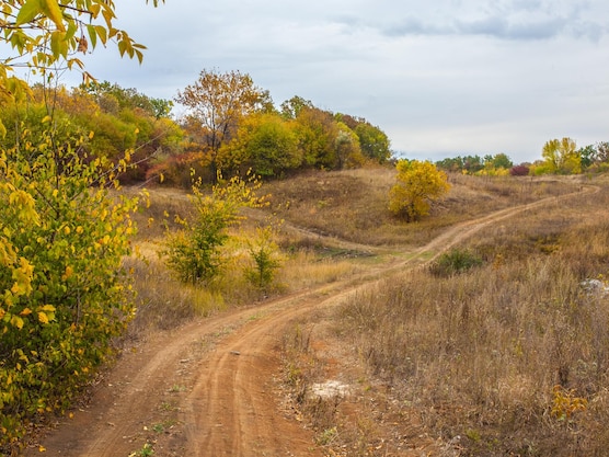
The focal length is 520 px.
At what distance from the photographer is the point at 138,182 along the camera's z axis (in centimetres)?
5303

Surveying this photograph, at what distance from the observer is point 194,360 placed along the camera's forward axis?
9.85m

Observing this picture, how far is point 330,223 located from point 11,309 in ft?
106

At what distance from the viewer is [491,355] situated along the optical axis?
8.08 m

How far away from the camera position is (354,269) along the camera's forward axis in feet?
72.8

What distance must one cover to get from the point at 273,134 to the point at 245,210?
11992 mm

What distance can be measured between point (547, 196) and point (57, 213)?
4748 cm

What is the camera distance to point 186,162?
169 ft

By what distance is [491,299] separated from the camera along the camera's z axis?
11.7m

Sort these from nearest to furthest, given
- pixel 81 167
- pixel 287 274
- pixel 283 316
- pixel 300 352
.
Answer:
1. pixel 81 167
2. pixel 300 352
3. pixel 283 316
4. pixel 287 274

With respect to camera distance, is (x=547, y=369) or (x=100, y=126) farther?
(x=100, y=126)

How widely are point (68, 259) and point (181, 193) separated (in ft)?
140

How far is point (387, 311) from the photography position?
40.4ft

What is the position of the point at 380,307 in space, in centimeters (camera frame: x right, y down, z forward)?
(187, 194, 1280)

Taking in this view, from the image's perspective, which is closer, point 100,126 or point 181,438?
point 181,438

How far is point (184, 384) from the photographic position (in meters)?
8.52

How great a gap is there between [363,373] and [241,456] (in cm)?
315

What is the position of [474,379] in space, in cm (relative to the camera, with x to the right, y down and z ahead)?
(232, 206, 707)

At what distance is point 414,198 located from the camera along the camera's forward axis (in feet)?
126

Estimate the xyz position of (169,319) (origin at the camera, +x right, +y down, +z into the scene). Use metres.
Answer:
(-3.24, 2.18, 12.62)

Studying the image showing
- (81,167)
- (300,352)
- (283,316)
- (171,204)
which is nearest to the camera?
(81,167)

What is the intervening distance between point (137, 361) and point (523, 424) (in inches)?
264

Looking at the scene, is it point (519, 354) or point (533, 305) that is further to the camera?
point (533, 305)
